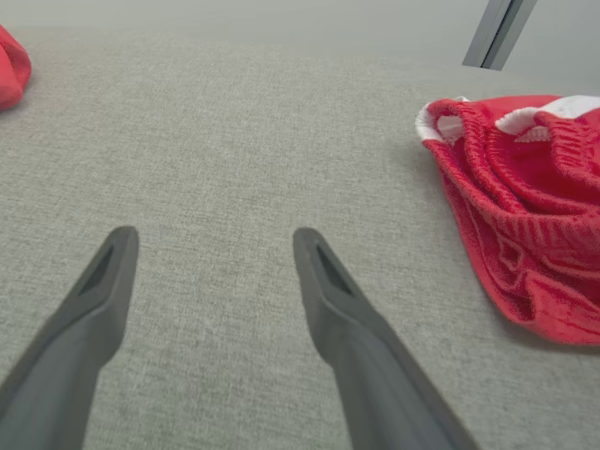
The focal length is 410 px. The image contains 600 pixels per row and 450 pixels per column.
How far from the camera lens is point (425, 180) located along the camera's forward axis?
228mm

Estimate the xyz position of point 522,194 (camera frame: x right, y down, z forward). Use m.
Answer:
(0.096, -0.014, 0.195)

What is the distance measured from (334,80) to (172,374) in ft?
0.82

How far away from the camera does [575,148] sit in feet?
0.62

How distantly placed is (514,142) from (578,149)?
3.0 centimetres

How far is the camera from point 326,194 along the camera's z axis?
210mm

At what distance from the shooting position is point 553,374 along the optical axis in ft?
0.54

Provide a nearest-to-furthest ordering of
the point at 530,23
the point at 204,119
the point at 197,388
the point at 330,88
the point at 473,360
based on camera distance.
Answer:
the point at 197,388 → the point at 473,360 → the point at 204,119 → the point at 330,88 → the point at 530,23

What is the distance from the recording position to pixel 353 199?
0.689 feet

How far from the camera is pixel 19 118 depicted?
0.743 feet

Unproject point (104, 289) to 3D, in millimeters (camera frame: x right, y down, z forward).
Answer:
(-39, 13, 77)

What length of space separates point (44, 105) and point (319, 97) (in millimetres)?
186

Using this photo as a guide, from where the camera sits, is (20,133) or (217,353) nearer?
(217,353)

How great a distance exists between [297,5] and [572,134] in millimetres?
542

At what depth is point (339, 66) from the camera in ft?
1.10

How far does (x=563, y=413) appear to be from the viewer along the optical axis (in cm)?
15.5

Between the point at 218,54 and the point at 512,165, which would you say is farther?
the point at 218,54

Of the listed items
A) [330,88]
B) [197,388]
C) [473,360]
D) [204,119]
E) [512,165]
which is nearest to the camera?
[197,388]

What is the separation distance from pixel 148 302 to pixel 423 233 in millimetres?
127

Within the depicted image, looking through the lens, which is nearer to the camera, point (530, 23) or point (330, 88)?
point (330, 88)

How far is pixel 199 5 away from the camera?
62.8 centimetres

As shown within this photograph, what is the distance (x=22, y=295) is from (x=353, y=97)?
240mm

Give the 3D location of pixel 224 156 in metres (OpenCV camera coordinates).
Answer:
(-0.042, -0.038, 0.222)
